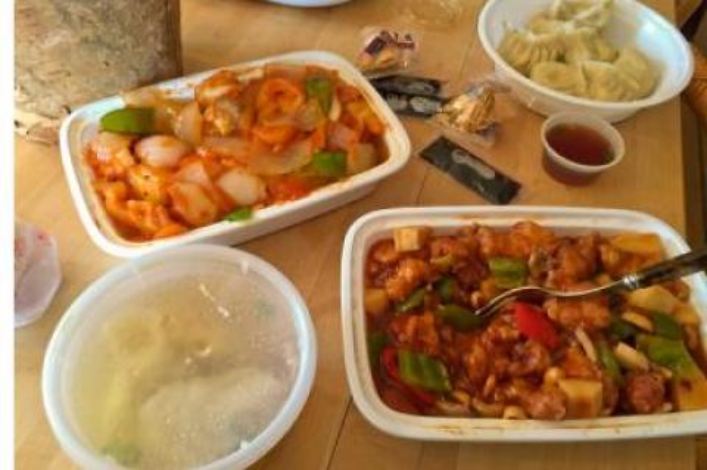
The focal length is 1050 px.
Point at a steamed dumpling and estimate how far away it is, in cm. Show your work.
Position in the image: (529, 49)
Endpoints: (498, 50), (561, 46)
Apparent size = sqrt((561 - 498)^2 + (50 - 46)^2) = 63 px
Actual size ≈ 5.0 cm
Depth = focal length * actual size / apparent size = 1050 * 5.0 / 63 = 83.3 cm
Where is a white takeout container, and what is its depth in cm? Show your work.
Position in the image: (261, 218)
Endpoints: (69, 189), (408, 139)
Apparent size = sqrt((408 - 69)^2 + (189 - 139)^2) = 343 px
Actual size ≈ 22.7 cm
Depth = focal length * actual size / apparent size = 1050 * 22.7 / 343 = 69.5 cm
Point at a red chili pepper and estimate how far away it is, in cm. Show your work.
Position in the image: (396, 379)
Endpoints: (380, 352), (427, 405)
Apparent size = sqrt((427 - 380)^2 + (405 - 352)^2) = 71 px
Actual size ≈ 4.3 cm
Depth = focal length * actual size / apparent size = 1050 * 4.3 / 71 = 63.6 cm
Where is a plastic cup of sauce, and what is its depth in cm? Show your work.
Position in the image: (579, 148)
Endpoints: (542, 145), (623, 148)
Apparent size = sqrt((623 - 542)^2 + (148 - 145)^2) = 81 px
Actual size ≈ 5.9 cm
Depth = focal length * actual size / apparent size = 1050 * 5.9 / 81 = 76.5 cm
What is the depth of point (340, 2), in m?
0.867
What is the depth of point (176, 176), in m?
0.699
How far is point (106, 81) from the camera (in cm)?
73.4
